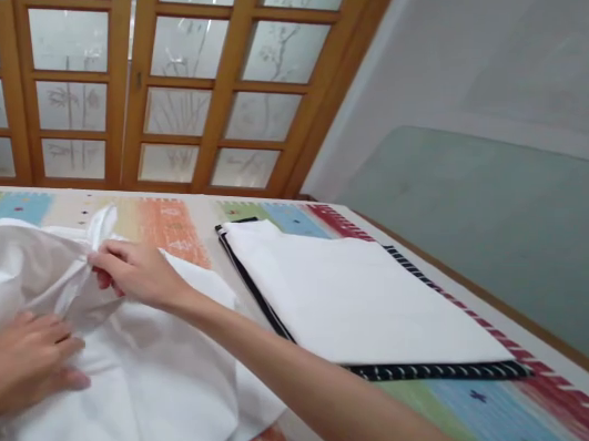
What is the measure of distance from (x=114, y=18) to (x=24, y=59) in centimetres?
54.5

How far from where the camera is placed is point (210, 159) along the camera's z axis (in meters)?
2.279

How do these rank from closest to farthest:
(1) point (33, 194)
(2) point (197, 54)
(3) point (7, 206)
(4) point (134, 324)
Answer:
(4) point (134, 324)
(3) point (7, 206)
(1) point (33, 194)
(2) point (197, 54)

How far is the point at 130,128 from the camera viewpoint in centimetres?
192.5

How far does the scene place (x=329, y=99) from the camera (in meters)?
2.304

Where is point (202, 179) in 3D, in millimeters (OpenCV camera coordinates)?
(-569, -378, 2363)

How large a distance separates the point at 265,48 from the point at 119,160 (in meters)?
1.148

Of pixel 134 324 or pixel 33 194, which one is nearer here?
pixel 134 324

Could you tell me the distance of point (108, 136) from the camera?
6.330ft

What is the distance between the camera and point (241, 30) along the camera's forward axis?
1826 millimetres

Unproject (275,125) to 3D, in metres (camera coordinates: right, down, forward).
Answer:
(-0.099, -0.767, 2.269)

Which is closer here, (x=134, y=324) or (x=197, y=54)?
(x=134, y=324)

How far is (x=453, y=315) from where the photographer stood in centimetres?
60.7

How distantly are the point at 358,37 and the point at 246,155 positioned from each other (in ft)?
3.068

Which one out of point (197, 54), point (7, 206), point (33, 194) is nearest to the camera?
point (7, 206)

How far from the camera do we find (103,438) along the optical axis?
0.258 metres

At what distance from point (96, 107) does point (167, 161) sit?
2.122ft

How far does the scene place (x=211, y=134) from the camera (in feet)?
7.030

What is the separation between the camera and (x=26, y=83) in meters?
1.483

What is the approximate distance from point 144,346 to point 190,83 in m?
2.000

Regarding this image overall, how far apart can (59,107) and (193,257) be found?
1770 millimetres

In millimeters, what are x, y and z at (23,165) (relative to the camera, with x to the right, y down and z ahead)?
(-1609, -484, 1756)
